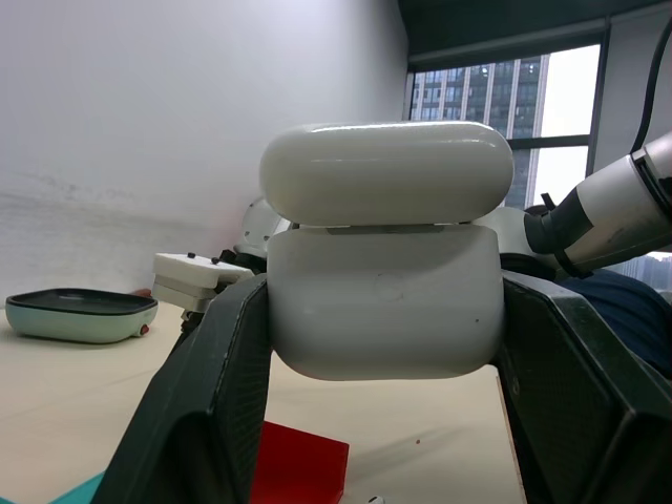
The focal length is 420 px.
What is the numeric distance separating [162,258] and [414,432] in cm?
29.8

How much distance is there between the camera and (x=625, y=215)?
0.28 meters

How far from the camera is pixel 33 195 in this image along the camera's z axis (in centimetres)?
79.9

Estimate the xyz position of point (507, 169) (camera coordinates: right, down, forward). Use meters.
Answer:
(0.035, -0.017, 0.080)

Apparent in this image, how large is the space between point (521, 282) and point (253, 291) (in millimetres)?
57

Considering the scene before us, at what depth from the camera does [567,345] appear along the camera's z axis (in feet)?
0.21

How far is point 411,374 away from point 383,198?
0.124 ft

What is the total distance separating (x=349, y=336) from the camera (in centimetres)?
8.5

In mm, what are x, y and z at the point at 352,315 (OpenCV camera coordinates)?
(5, 13, 86)

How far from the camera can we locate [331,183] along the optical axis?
3.11 inches

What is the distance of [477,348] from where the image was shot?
3.28 inches

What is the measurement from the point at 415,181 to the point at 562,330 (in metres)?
0.04

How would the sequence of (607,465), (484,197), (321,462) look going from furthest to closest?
(321,462) > (484,197) > (607,465)

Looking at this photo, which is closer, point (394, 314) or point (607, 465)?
point (607, 465)

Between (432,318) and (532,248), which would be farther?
(532,248)

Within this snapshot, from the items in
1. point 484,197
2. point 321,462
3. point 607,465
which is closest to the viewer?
point 607,465

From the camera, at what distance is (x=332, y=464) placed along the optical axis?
0.906 feet

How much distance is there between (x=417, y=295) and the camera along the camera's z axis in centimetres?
8.5

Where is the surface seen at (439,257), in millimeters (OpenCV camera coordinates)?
(23, 1, 88)

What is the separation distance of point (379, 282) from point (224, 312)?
0.105 feet

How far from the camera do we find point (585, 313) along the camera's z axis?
0.07m

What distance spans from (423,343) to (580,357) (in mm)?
29

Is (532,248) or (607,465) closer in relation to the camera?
(607,465)
